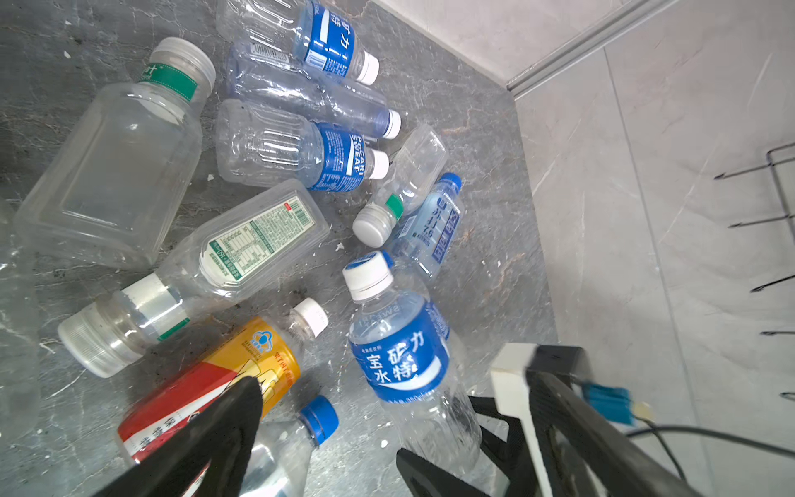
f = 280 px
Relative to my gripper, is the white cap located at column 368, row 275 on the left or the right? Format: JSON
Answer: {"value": "left"}
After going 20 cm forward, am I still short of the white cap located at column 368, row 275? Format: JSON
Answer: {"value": false}
